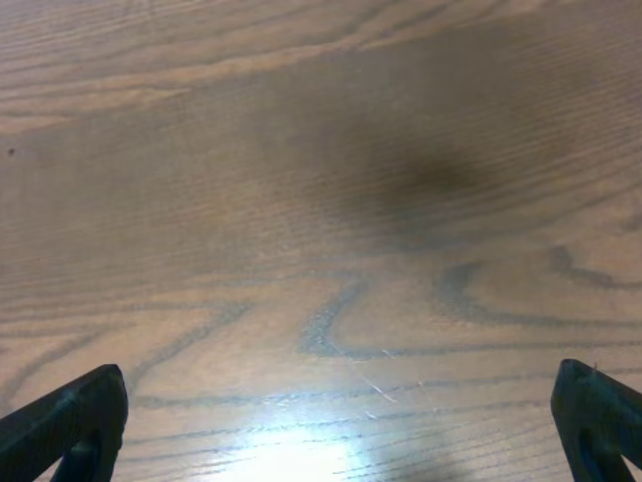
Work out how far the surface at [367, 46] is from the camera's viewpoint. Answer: 33.5 cm
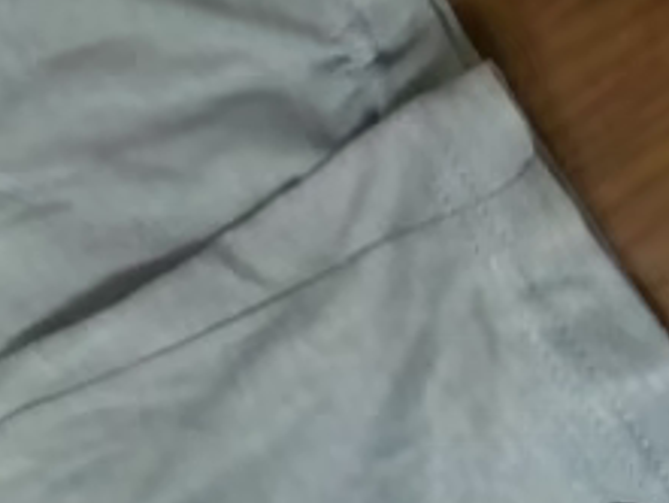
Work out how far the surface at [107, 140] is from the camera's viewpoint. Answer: 21.3 cm
